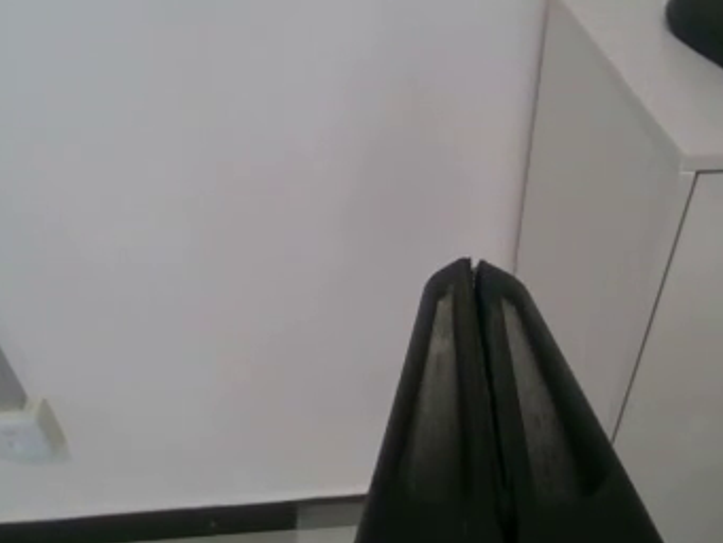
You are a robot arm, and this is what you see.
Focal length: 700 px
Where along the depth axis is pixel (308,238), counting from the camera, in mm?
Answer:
Maybe 750 millimetres.
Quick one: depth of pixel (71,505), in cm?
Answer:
It's about 100.0 centimetres away.
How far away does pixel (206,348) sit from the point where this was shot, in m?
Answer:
Pixel (206,348) sits about 0.835 metres away.
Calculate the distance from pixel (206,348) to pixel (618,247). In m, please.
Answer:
It's about 0.525 metres.
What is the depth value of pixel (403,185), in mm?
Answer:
Somewhere near 715 millimetres.
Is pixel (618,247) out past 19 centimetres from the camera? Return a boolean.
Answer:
True
